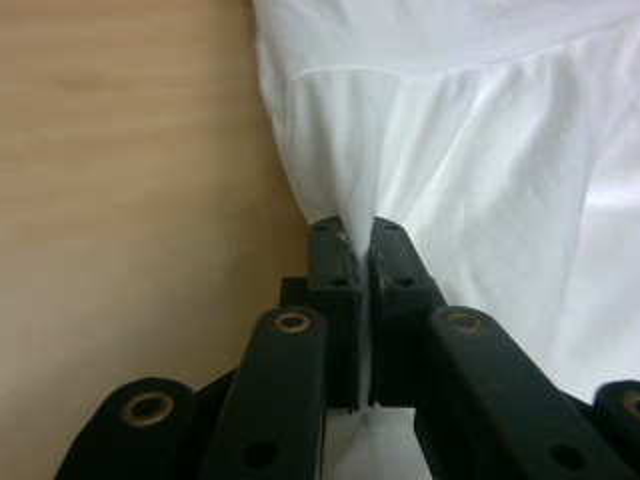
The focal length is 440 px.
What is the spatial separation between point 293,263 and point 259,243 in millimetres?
14

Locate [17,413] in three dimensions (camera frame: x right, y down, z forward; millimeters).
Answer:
(-79, 45, 111)

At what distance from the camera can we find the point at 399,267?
0.290 feet

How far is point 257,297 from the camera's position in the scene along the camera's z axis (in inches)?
5.74

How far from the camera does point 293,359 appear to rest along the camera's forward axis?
65mm

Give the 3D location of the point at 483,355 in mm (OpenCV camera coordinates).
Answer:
(25, 17, 66)

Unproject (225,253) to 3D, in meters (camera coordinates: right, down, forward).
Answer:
(-0.033, 0.004, 0.149)

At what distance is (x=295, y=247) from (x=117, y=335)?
0.066 m

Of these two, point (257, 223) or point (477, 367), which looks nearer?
point (477, 367)

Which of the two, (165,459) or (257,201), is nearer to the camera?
(165,459)

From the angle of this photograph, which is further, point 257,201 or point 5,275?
point 257,201

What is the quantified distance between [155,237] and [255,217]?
0.036m

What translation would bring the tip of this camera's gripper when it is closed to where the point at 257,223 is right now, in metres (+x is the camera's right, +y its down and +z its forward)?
(-0.031, -0.014, 0.045)

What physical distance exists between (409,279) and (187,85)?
139mm

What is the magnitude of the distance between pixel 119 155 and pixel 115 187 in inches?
0.55

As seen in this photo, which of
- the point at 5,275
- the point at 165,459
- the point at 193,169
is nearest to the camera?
the point at 165,459

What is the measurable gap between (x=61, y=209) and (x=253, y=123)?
8.1 cm

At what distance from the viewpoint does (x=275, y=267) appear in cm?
15.2

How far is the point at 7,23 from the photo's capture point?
0.539 ft

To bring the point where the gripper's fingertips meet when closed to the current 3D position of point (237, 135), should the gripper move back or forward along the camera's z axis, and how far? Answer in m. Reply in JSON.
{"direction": "forward", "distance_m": 0.062}

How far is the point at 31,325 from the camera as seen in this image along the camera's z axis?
4.75 inches

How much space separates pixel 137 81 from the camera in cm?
17.2

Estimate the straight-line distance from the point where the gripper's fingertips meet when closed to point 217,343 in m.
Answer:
0.051

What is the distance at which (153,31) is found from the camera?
0.611ft

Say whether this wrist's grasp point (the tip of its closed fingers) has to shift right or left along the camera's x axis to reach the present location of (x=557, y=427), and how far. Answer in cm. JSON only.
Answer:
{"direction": "right", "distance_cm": 2.1}

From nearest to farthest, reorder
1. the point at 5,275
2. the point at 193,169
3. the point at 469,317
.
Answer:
the point at 469,317 → the point at 5,275 → the point at 193,169

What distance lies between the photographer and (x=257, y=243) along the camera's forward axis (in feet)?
0.509
